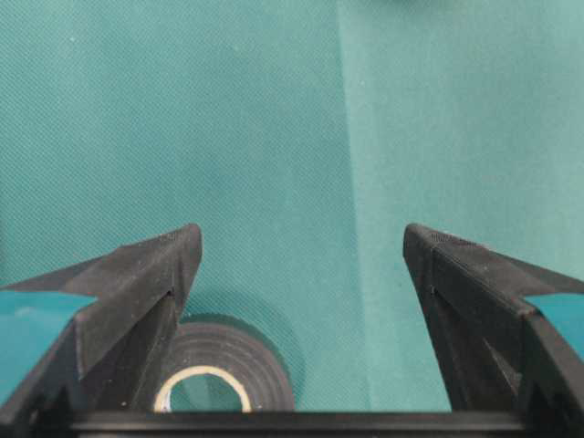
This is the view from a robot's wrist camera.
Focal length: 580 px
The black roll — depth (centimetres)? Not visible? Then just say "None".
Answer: 22.2
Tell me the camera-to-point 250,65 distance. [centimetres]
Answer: 24.0
